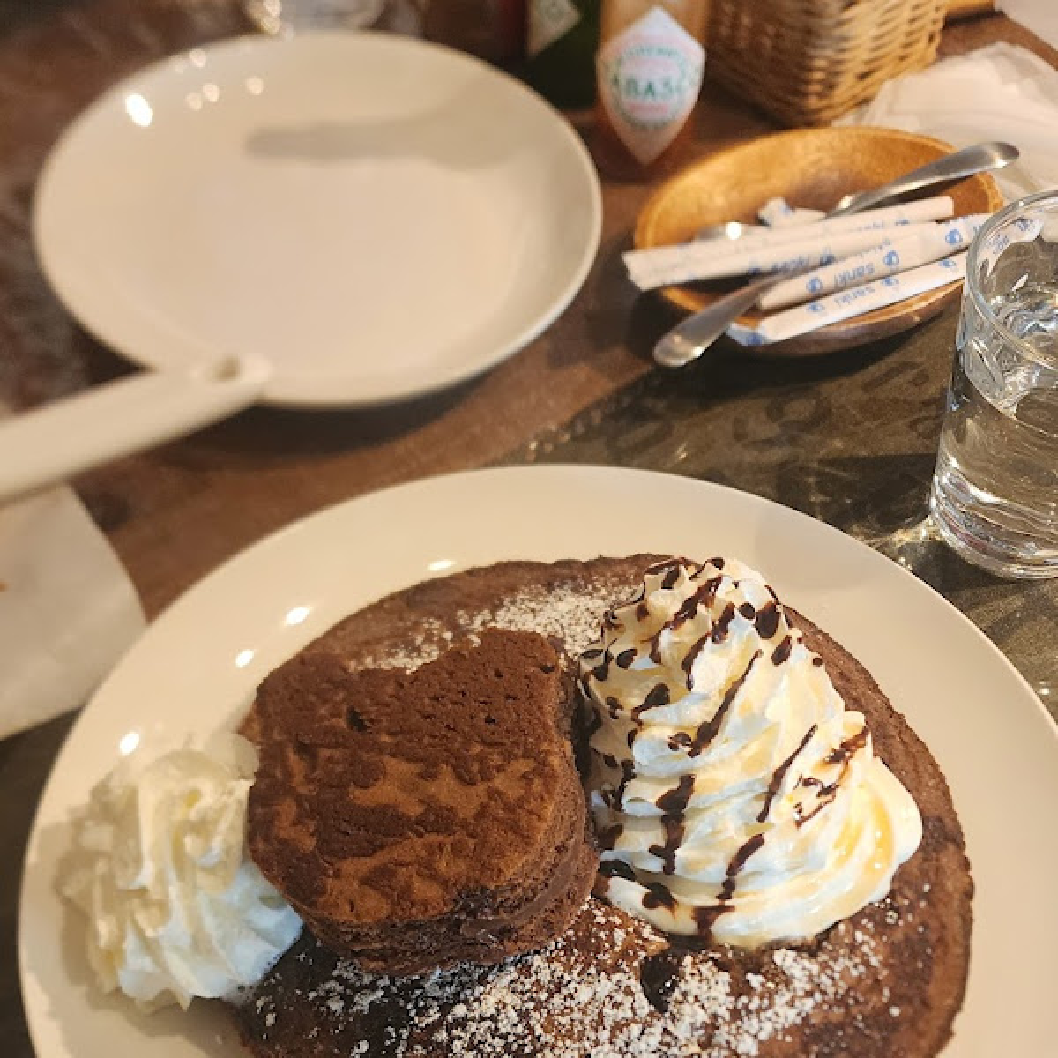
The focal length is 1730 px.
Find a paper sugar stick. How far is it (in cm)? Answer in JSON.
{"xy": [771, 245], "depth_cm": 51.7}
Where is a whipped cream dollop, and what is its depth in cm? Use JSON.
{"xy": [732, 767], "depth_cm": 38.2}
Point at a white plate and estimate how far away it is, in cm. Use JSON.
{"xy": [320, 212], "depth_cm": 56.4}
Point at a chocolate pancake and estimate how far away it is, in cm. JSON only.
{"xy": [614, 947], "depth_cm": 38.7}
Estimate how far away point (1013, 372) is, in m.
0.44
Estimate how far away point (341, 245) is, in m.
0.55
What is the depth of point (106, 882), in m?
0.39
